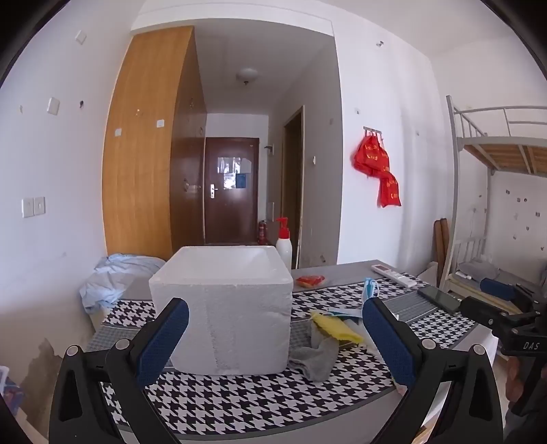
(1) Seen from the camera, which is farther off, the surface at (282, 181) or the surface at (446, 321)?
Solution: the surface at (282, 181)
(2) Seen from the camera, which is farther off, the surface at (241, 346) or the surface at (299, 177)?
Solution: the surface at (299, 177)
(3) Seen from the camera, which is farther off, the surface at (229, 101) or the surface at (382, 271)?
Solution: the surface at (229, 101)
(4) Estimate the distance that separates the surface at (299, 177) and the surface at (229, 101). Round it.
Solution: approximately 183 cm
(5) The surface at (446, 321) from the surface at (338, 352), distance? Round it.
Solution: approximately 30 cm
